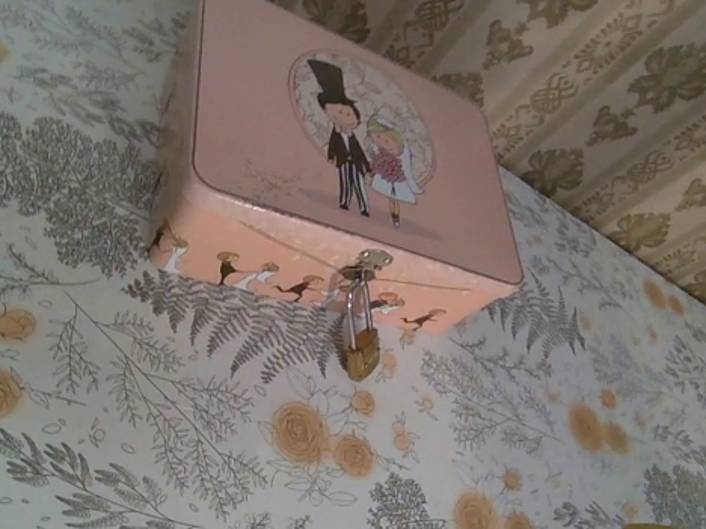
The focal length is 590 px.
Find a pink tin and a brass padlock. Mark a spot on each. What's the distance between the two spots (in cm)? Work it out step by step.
Pink tin: pixel (311, 152), depth ≈ 35.2 cm
Brass padlock: pixel (362, 344), depth ≈ 39.4 cm
Gap in the image plane ≈ 12.0 cm
Depth gap = 39.4 - 35.2 = 4.2 cm
Straight-line distance = √(gap in the image plane² + depth gap²) = √(12.0² + 4.2²) = 12.7 cm
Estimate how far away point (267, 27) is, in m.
0.38
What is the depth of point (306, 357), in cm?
39.6
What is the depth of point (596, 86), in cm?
55.0
